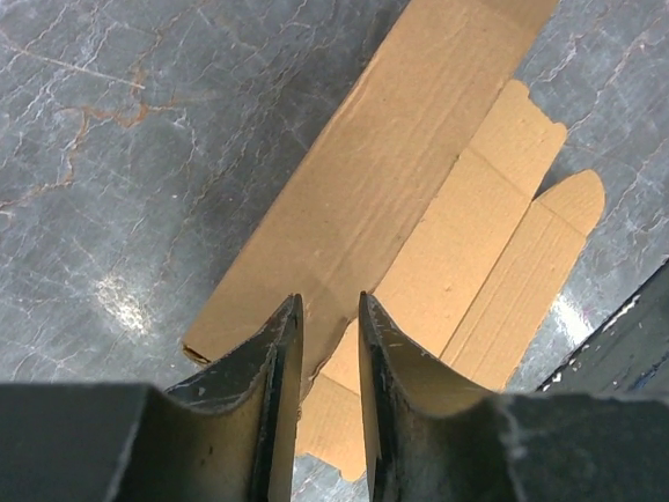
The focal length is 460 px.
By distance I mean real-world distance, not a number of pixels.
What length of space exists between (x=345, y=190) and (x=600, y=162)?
9.70 inches

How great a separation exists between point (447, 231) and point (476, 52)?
0.429ft

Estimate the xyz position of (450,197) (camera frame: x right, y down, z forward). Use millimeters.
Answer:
(74, -34, 287)

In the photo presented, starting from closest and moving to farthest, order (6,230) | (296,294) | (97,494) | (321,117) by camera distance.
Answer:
(97,494) → (296,294) → (6,230) → (321,117)

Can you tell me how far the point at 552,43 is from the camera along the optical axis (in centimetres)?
30.3

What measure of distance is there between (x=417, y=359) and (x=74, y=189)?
0.674 ft

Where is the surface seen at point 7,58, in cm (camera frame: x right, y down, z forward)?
(-15.5, -9.1, 21.3)

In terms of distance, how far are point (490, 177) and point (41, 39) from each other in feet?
0.853

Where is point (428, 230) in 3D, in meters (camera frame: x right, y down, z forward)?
(0.059, -0.013, 0.284)

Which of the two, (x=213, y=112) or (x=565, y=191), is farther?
(x=565, y=191)

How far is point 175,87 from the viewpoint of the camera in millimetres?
236

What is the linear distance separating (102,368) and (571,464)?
253 millimetres

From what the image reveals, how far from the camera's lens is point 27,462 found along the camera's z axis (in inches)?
1.21

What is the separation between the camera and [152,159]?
23.5 centimetres

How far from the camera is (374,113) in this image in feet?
0.568

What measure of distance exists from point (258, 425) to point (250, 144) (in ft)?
0.676

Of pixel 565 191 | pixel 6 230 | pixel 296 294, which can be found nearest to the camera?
pixel 296 294

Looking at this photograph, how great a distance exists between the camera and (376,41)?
266 millimetres

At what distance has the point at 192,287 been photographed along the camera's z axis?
0.247 meters

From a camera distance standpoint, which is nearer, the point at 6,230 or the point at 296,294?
the point at 296,294

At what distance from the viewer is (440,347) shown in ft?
0.962

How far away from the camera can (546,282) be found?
12.15 inches

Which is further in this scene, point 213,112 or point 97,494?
point 213,112
